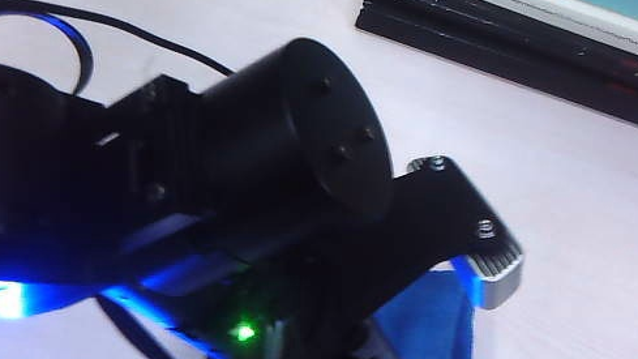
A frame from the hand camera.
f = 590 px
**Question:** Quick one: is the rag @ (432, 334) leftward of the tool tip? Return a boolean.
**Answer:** false

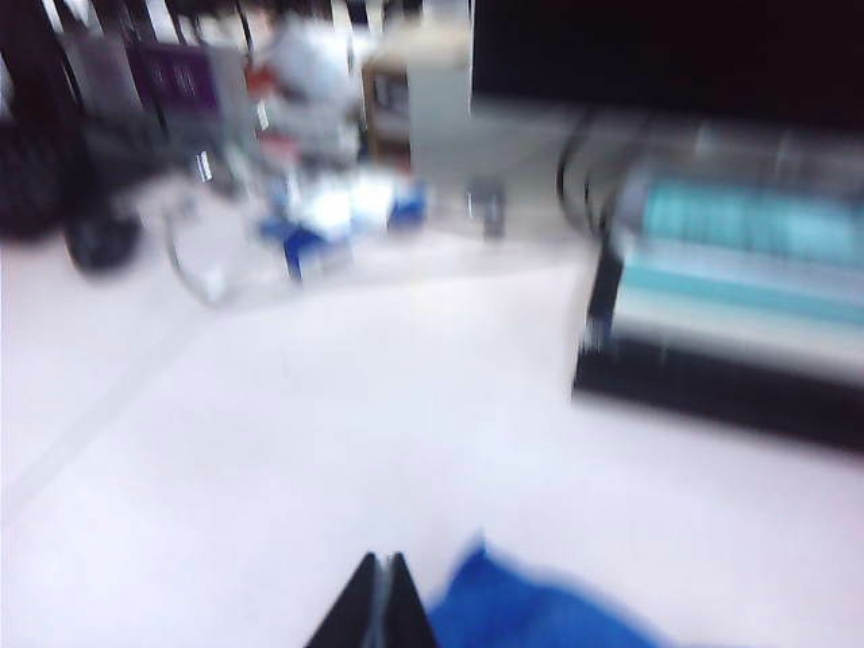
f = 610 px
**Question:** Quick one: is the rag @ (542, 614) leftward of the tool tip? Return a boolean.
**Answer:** false

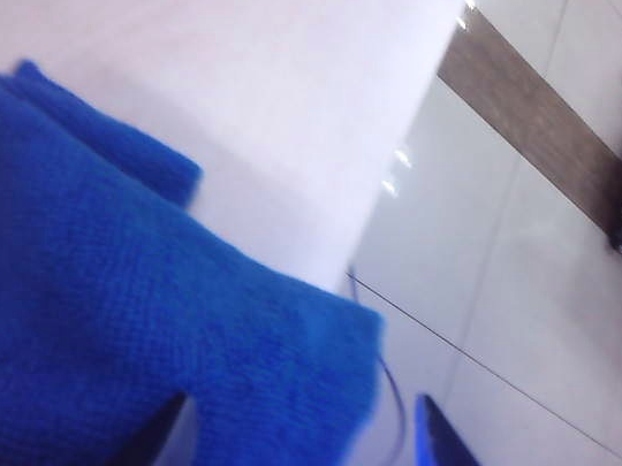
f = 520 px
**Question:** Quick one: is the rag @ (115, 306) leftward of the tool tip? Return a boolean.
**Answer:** true

